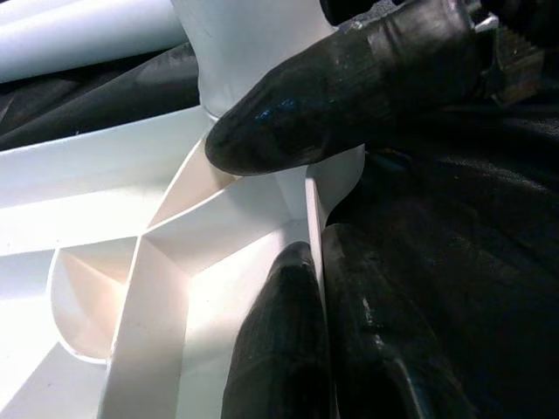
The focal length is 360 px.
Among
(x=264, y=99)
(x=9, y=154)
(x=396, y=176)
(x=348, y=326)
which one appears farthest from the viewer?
(x=9, y=154)

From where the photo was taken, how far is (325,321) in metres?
0.069

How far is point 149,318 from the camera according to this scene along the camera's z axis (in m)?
0.115

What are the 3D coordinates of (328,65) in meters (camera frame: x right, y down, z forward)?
(0.010, -0.031, 0.077)

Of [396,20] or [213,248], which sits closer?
[396,20]

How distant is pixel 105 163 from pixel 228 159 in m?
0.112

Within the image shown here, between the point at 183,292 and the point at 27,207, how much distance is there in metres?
0.131

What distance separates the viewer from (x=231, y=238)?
0.455 ft

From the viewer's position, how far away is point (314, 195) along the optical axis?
0.105m

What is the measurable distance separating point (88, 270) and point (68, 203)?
0.269 feet

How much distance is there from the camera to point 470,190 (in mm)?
117

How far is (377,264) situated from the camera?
0.074m

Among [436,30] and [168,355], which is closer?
[436,30]

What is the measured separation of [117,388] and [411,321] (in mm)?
77

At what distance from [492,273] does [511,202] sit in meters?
0.025

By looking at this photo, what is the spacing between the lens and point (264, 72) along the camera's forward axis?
101 millimetres

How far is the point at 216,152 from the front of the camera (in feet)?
0.339

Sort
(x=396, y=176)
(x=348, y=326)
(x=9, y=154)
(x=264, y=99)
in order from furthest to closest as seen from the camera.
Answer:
(x=9, y=154) → (x=396, y=176) → (x=264, y=99) → (x=348, y=326)

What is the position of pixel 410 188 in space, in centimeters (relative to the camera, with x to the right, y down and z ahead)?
(4.5, -0.7, 12.4)

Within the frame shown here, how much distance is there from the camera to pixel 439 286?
0.103m

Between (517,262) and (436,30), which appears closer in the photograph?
(436,30)

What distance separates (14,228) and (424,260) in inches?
8.31

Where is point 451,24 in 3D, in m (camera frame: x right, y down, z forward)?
(0.034, -0.038, 0.072)
